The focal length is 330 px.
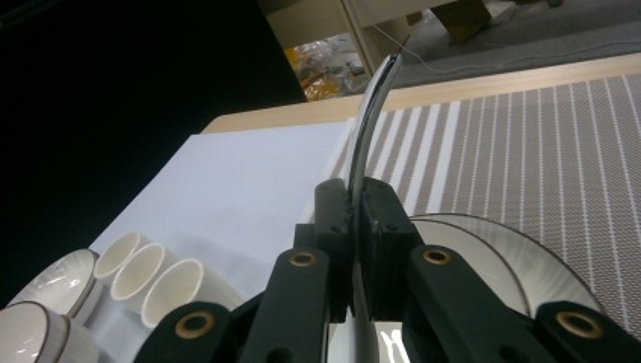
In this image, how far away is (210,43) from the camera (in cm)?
121.9

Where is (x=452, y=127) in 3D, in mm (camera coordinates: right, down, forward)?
(142, -58, 351)

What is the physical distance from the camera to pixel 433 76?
1604 mm

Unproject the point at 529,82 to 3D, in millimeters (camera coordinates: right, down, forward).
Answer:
(229, -109, 357)

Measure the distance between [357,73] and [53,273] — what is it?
173.7cm

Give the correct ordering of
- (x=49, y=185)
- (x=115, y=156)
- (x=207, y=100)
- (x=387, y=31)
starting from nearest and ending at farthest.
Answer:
1. (x=49, y=185)
2. (x=115, y=156)
3. (x=207, y=100)
4. (x=387, y=31)

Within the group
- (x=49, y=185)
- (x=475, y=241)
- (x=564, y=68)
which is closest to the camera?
(x=475, y=241)

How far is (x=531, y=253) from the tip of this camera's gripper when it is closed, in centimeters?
15.4

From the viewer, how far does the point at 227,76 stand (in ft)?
4.230

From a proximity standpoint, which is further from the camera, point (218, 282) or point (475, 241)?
point (218, 282)

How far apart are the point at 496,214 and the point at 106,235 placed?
607mm

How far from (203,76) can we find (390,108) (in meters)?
0.958

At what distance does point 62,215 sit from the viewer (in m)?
0.840

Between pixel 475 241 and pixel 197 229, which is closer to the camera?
pixel 475 241

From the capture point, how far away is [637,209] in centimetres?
21.6

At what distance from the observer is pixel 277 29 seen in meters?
1.794

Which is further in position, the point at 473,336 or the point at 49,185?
the point at 49,185

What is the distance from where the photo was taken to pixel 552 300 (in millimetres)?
188

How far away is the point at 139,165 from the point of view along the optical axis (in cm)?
100.0

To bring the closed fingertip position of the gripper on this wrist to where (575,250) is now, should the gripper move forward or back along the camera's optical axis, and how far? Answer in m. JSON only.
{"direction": "forward", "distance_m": 0.103}

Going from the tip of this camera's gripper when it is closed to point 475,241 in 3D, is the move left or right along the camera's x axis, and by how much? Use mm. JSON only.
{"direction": "right", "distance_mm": 74}

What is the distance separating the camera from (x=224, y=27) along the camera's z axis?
50.09 inches

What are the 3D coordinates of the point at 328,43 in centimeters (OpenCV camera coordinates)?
(6.2, -98.1, 232.3)

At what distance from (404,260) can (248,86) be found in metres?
1.408

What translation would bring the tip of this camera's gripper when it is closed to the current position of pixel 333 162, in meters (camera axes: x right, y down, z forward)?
(0.008, -0.030, 0.296)

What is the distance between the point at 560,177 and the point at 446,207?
0.287 ft

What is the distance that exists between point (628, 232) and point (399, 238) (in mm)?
222
